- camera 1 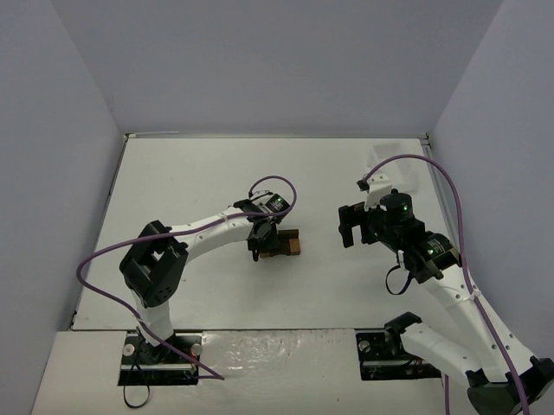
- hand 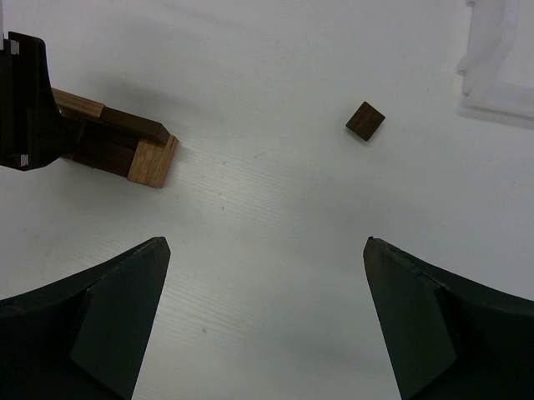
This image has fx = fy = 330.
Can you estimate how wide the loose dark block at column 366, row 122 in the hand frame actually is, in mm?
29 mm.
